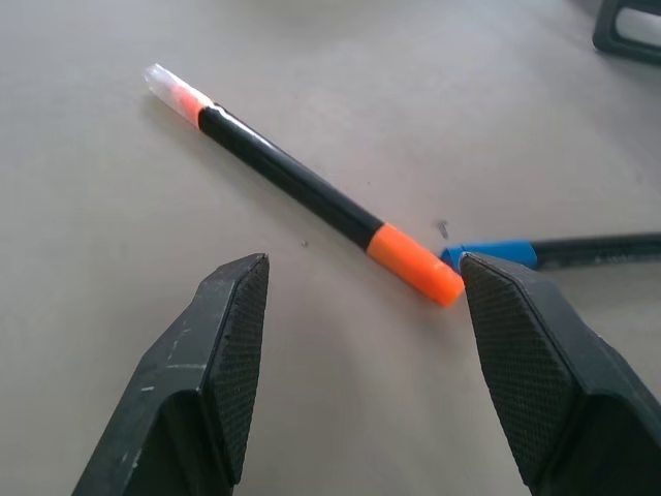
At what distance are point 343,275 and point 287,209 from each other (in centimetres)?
3.1

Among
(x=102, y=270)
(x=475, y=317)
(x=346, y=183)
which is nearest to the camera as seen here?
(x=475, y=317)

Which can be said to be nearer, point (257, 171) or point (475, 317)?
point (475, 317)

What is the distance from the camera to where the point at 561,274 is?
0.136m

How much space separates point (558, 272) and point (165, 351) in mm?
126

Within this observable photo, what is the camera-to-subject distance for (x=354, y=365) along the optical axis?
10.8 centimetres

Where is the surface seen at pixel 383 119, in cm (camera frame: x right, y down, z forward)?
(2.2, -5.3, 16.7)

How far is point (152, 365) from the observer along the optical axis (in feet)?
0.202

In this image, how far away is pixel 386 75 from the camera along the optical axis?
18.5 cm

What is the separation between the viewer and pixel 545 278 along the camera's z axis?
0.078m

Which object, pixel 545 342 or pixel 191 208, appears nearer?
pixel 545 342

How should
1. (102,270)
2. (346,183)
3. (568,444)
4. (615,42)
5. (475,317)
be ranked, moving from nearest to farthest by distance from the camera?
(568,444), (475,317), (102,270), (346,183), (615,42)

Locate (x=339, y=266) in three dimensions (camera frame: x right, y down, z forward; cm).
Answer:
(0.3, 0.5, 13.0)

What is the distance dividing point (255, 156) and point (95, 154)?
0.055 m

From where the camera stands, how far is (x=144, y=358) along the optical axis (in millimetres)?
63

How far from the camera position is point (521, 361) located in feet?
0.227

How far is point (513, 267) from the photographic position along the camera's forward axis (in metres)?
0.085

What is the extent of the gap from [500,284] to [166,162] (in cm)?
11.5

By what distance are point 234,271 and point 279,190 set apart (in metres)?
0.063

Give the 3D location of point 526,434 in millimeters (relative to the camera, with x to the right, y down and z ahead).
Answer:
(33, 31, 68)

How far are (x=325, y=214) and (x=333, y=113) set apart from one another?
5.2 centimetres

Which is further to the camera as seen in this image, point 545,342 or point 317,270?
point 317,270

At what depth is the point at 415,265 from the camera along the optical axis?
0.123 meters
